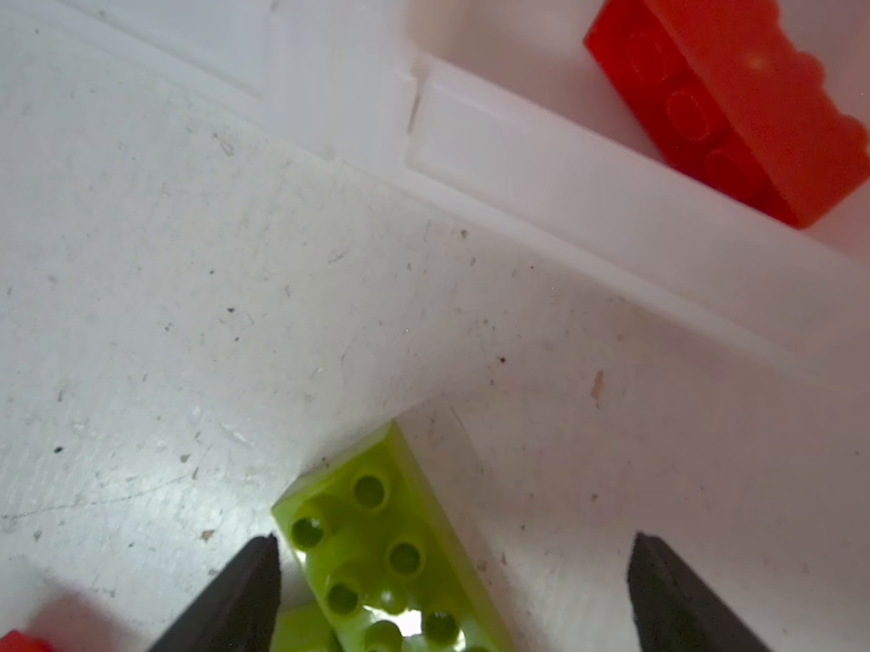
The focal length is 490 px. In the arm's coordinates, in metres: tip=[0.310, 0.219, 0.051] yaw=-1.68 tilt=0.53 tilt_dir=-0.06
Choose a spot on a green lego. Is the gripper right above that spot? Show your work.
Green lego: pixel (396, 578)
Where the gripper would land: (447, 500)
Error right in the image ~ -0.011 m
Error up in the image ~ -0.012 m
Image right, in the arm's axes = (cos(yaw), sin(yaw)) = (cos(-1.68), sin(-1.68)) = (-0.109, -0.994)
Image up, in the arm's axes = (-sin(yaw), cos(yaw)) = (0.994, -0.109)
Move = error right * image right + error up * image up = -0.011 * (-0.109, -0.994) + (-0.012) * (0.994, -0.109) = (-0.011, 0.012) m
Goal = tip + move = (0.310, 0.219) + (-0.011, 0.012) = (0.299, 0.231) m
Length of the move = sqrt((-0.011)**2 + 0.012**2) = 0.016 m
Lined up (within 0.02 m)? 0.016 < 0.02, so yes
